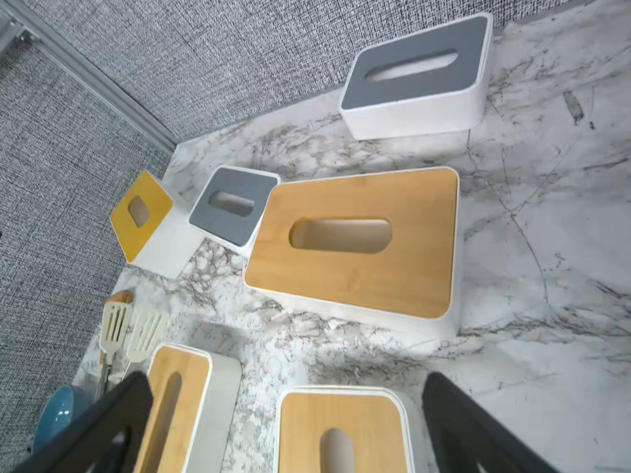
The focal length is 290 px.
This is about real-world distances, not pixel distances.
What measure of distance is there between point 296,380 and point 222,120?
626mm

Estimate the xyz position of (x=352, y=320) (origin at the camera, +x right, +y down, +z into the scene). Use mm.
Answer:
(42, 92, 343)

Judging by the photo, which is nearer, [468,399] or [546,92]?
[468,399]

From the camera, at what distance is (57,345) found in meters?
0.596

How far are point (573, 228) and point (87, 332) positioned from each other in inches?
35.59

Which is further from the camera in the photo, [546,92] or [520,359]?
[546,92]

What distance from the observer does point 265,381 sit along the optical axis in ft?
1.221

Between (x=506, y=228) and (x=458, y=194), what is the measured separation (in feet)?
0.343

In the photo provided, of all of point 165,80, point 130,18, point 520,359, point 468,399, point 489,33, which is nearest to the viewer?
point 468,399

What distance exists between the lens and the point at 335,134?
506 millimetres

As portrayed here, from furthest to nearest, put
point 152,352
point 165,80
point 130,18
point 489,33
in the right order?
point 165,80 > point 130,18 > point 152,352 > point 489,33

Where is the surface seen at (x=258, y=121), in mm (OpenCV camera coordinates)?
(-134, -246, 637)

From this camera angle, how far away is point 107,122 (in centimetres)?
69.4

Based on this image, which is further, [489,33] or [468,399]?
[489,33]

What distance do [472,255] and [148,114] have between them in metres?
0.844

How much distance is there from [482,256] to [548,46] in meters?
0.276

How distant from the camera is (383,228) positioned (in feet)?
0.937

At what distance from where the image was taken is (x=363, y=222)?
29.6 centimetres

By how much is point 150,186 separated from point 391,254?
512 millimetres

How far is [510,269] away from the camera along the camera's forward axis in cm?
30.2

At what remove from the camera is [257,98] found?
64.5 cm

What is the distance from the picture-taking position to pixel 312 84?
1.916 ft

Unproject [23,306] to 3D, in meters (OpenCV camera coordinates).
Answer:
(-0.620, 0.139, 0.546)
